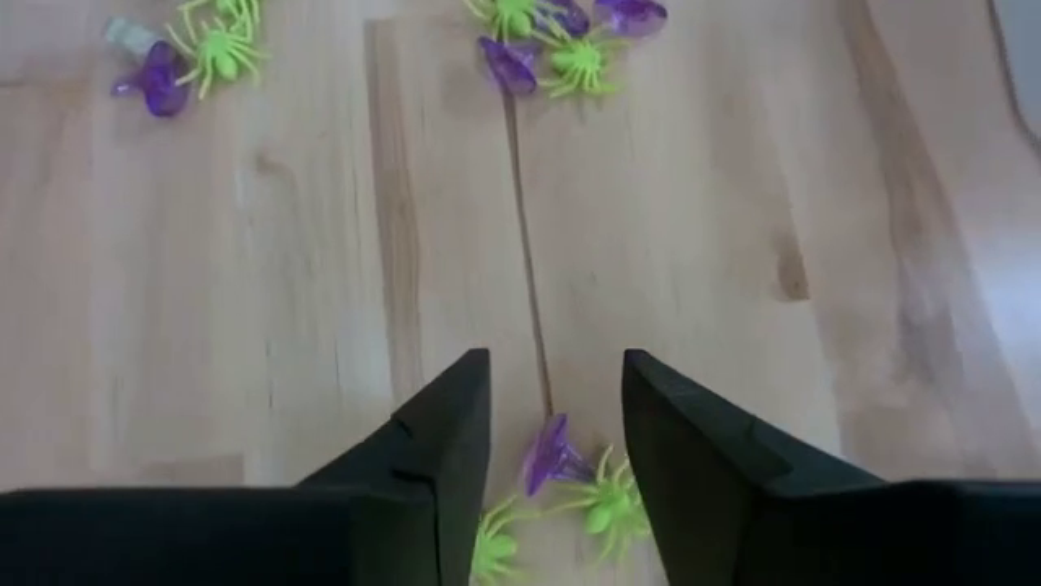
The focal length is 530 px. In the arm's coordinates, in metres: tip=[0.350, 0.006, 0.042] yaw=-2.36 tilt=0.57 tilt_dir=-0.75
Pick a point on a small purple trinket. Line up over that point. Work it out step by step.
Small purple trinket: at (555, 463)
Where the gripper would land: (558, 388)
Offset right in the image: about -0.001 m
Offset up in the image: about -0.021 m
Image right, in the arm's axes = (cos(yaw), sin(yaw)) = (cos(-2.36), sin(-2.36)) = (-0.710, -0.704)
Image up, in the arm's axes = (-sin(yaw), cos(yaw)) = (0.704, -0.710)
Move = offset right * image right + offset up * image up = -0.001 * (-0.710, -0.704) + (-0.021) * (0.704, -0.710) = (-0.014, 0.016) m
Goal = tip + move = (0.350, 0.006) + (-0.014, 0.016) = (0.336, 0.022) m
Distance to move = sqrt((-0.014)^2 + 0.016^2) = 0.021 m
Lined up before moving (within 0.02 m)? 0.021 >= 0.02, so no
